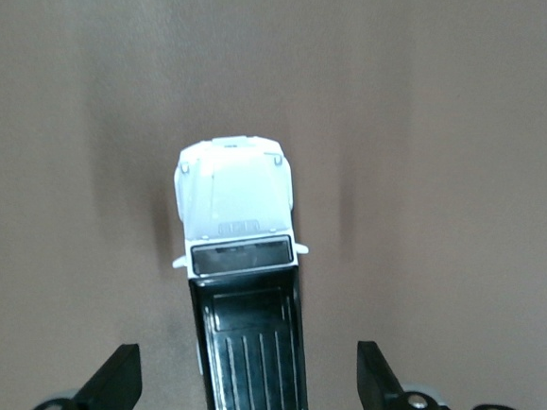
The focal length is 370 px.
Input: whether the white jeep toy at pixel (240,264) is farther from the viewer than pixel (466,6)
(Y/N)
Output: N.
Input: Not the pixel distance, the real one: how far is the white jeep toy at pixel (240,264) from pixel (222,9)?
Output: 11.5 centimetres.
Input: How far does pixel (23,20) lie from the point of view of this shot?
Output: 15.8 centimetres.
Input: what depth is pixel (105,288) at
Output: 18.4 centimetres.
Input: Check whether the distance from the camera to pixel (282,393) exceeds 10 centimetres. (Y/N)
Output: Y.
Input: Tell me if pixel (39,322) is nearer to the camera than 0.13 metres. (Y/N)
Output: N.
